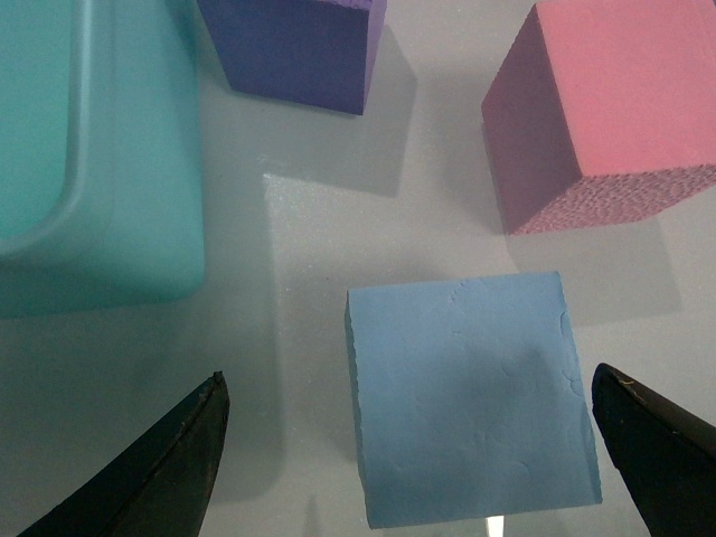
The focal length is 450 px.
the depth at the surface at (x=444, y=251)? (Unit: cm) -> roughly 18.8 centimetres
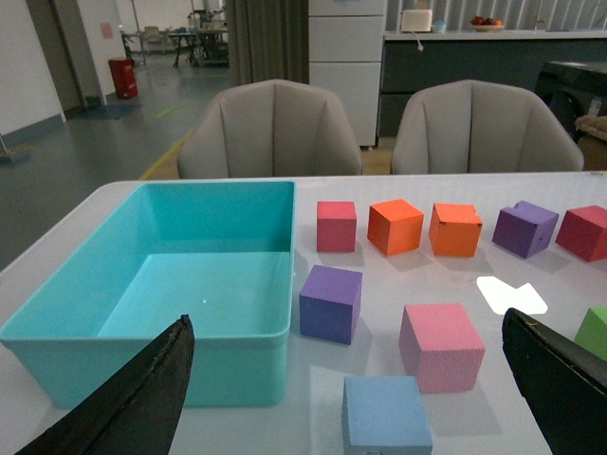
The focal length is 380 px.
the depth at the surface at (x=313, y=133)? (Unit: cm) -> roughly 100.3 centimetres
